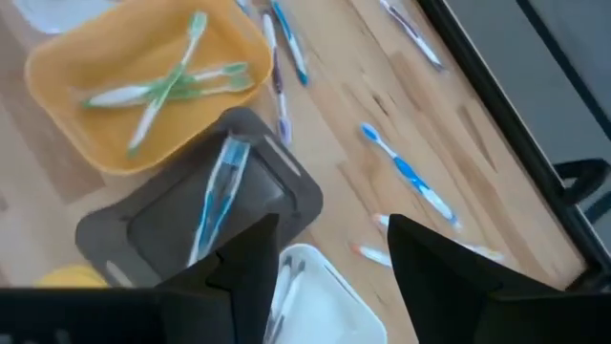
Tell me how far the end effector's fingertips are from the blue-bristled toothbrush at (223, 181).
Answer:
Looks like 26.2 centimeters.
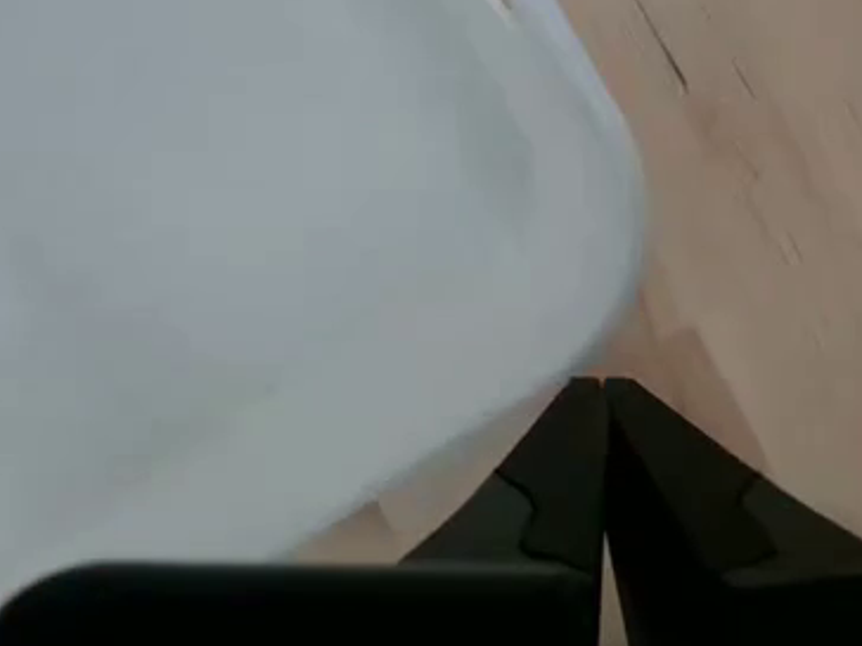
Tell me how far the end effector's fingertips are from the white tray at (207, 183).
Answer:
Looks like 10.6 centimeters.
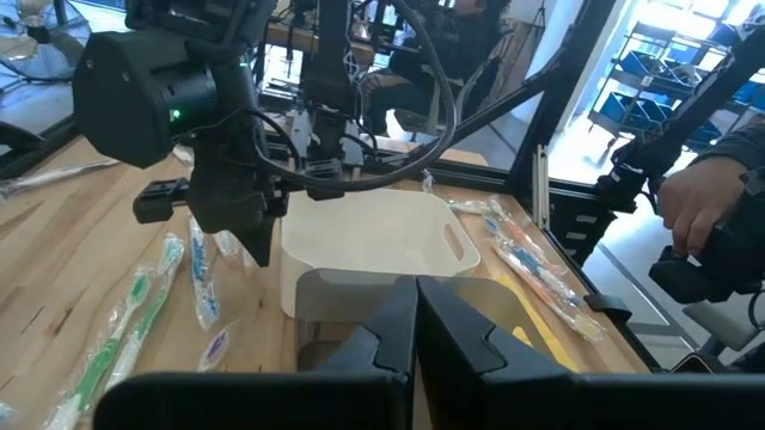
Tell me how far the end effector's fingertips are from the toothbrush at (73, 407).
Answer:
Looks like 30.1 centimeters.
